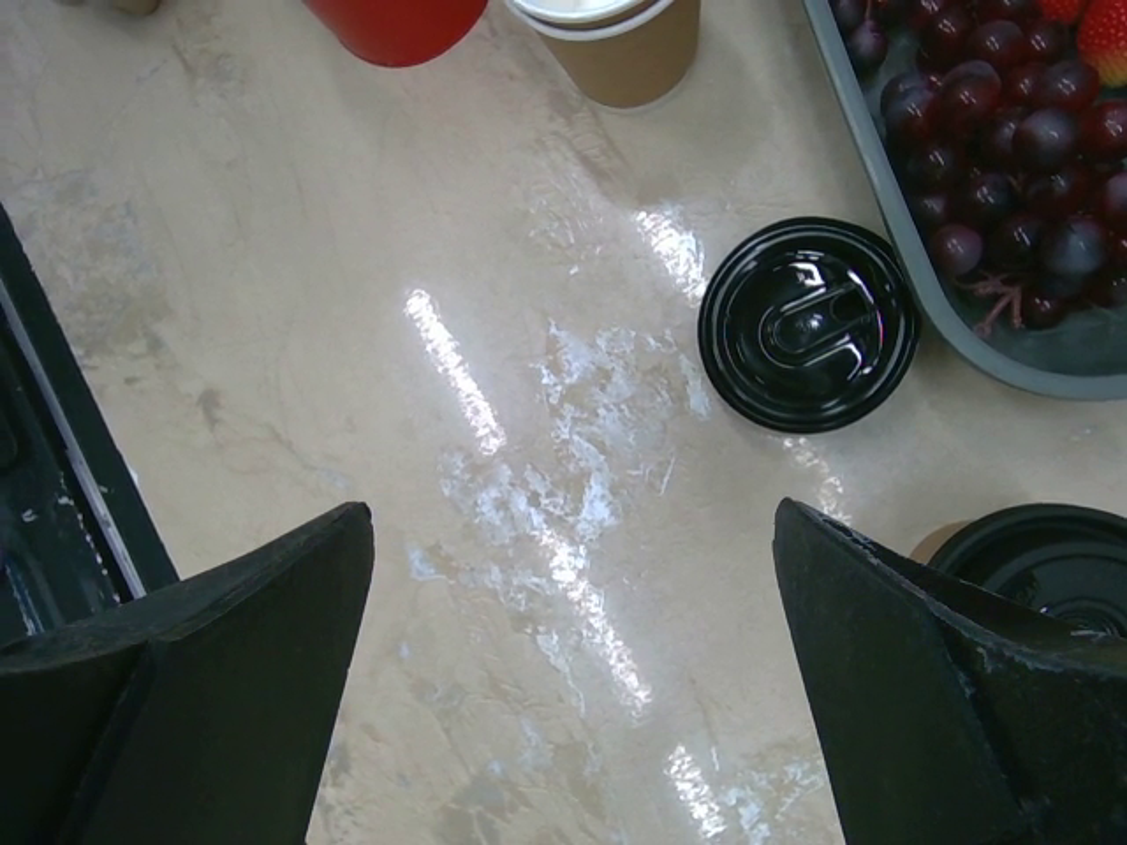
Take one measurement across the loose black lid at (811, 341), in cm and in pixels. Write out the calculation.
Actual size ≈ 8.9 cm
Endpoints: (763, 230), (847, 424)
Apparent size = √((847 - 763)² + (424 - 230)²) = 211 px
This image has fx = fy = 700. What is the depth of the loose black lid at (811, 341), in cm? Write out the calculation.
Distance from the camera = focal length × actual size / apparent size = 700 × 8.9 / 211 = 29.5 cm
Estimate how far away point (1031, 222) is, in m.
0.254
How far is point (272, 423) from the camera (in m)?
0.394
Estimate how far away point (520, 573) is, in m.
0.355
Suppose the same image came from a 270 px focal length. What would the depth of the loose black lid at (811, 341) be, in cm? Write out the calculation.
Distance from the camera = focal length × actual size / apparent size = 270 × 8.9 / 211 = 11.4 cm
